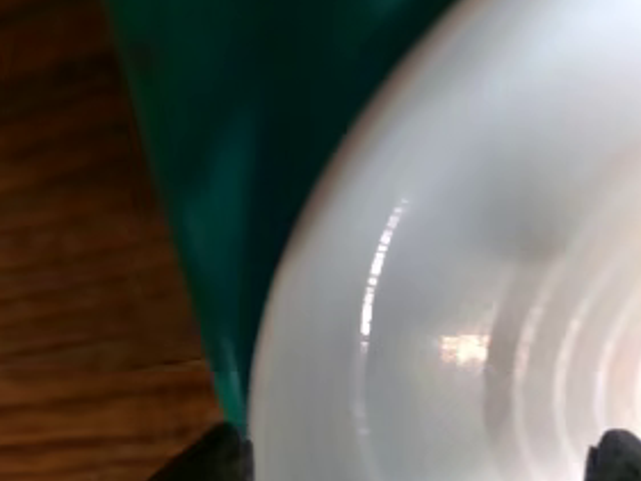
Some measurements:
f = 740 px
<question>Which is the more faraway one, the point at column 181, row 459 or the point at column 90, row 1?</question>
<answer>the point at column 90, row 1</answer>
<question>When you look at this photo, can you tell me which of the two, the point at column 35, row 434 or the point at column 366, row 304, is positioned farther away from the camera that took it?</question>
<answer>the point at column 35, row 434</answer>
<question>I need to know if the point at column 471, row 55 is closer than 22 centimeters to the camera. True or false?</question>
<answer>true</answer>
<question>what is distance of the point at column 272, row 381 to the camera
[centimetres]</question>
<answer>11.9 centimeters</answer>
<question>Give me the range from the camera to the point at column 356, row 229. [centimetres]</question>
<answer>10.8 centimeters</answer>
